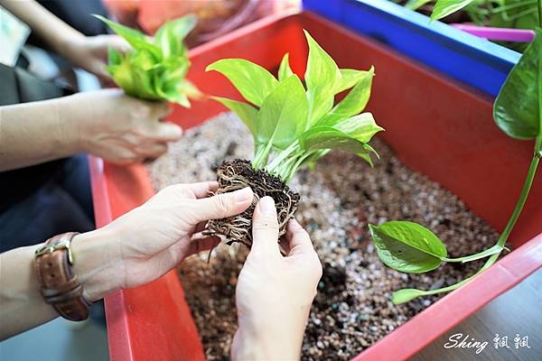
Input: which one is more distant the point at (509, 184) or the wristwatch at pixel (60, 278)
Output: The more distant is the point at (509, 184).
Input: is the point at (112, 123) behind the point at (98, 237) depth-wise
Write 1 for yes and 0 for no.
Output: 1
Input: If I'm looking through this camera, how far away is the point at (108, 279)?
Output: It's roughly 520 mm from the lens.
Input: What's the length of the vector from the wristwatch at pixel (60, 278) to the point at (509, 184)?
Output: About 461 mm apart.
